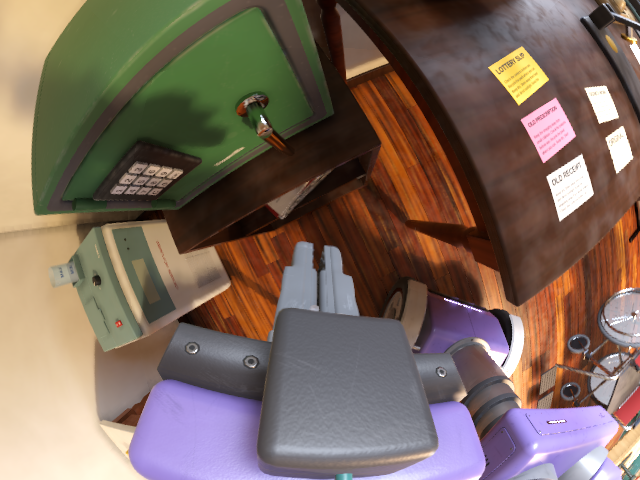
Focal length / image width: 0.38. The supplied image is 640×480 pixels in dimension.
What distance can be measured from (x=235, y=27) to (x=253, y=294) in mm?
1093

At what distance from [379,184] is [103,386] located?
1.39m

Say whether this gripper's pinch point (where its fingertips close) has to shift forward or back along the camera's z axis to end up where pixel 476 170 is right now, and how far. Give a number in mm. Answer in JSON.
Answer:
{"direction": "forward", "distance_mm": 46}

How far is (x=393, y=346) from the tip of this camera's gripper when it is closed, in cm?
11.1

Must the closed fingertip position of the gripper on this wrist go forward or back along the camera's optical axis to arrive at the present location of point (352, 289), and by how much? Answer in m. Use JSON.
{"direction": "back", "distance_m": 0.041}

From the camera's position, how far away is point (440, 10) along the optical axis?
0.18 meters

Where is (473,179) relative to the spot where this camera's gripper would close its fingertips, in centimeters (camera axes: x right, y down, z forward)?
(16.2, -7.7, 5.7)

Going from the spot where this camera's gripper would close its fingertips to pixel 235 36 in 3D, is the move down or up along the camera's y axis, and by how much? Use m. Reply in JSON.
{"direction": "up", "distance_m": 0.171}

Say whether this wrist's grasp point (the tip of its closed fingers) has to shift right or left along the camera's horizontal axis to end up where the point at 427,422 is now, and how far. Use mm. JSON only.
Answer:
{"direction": "right", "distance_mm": 23}

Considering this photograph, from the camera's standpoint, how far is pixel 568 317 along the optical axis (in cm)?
85.6

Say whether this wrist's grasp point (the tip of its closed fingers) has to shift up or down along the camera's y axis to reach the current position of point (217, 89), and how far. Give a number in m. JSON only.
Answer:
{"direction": "up", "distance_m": 0.157}

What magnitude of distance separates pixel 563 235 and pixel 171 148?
0.48m

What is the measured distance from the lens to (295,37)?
0.16 metres

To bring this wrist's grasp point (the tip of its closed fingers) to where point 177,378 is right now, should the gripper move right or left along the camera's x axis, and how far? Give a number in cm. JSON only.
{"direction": "left", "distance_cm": 3.4}

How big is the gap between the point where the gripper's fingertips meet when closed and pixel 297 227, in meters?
0.89

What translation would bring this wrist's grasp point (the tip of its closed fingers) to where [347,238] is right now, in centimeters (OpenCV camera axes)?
(11.7, -2.1, 85.3)

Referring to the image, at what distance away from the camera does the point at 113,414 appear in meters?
0.52

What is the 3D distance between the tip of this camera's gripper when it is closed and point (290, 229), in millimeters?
896

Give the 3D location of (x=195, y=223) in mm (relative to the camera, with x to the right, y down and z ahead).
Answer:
(-240, -32, 431)

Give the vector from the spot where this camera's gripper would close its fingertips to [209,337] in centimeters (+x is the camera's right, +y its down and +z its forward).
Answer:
(-3.0, 1.5, -9.3)
